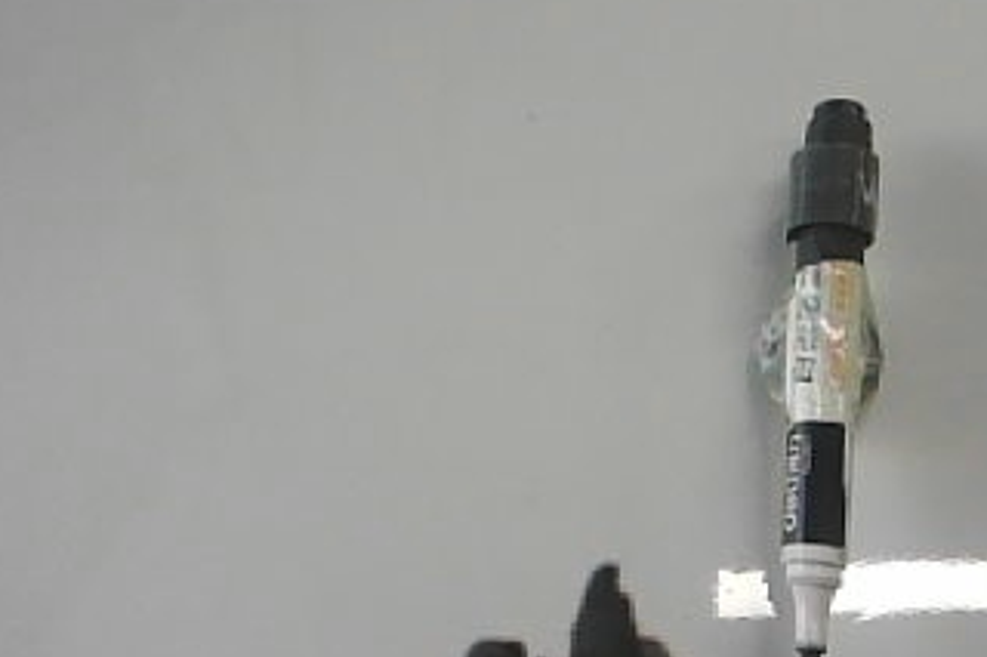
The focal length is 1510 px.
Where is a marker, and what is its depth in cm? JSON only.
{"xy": [834, 171], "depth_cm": 35.3}
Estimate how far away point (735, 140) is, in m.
0.385
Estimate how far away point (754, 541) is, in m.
0.364
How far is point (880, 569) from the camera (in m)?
0.362
